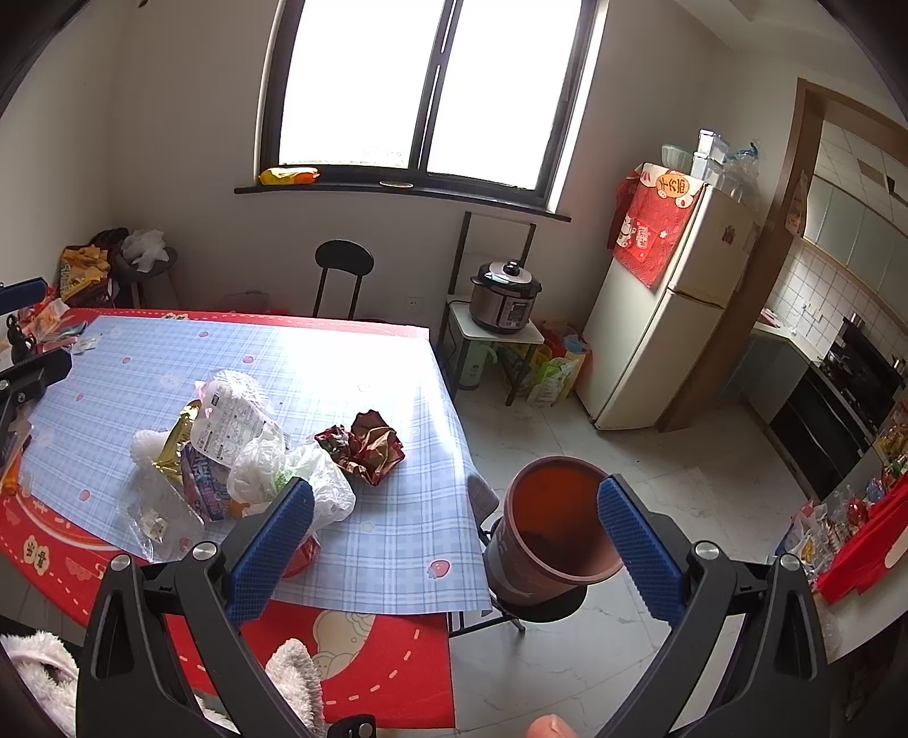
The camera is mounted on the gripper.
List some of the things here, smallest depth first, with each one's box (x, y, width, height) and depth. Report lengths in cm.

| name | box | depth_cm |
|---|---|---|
| white plastic bag | [226, 423, 129, 116] | 34.2 |
| gold foil wrapper | [153, 400, 48, 89] | 37.8 |
| crumpled brown wrapper | [314, 410, 91, 76] | 49.3 |
| brown trash bin | [484, 456, 139, 150] | 72.2 |
| black folding chair | [313, 240, 61, 80] | 119.0 |
| red cloth | [614, 163, 90, 125] | 126.1 |
| electric pressure cooker | [470, 260, 71, 74] | 138.8 |
| white refrigerator | [575, 186, 184, 244] | 144.3 |

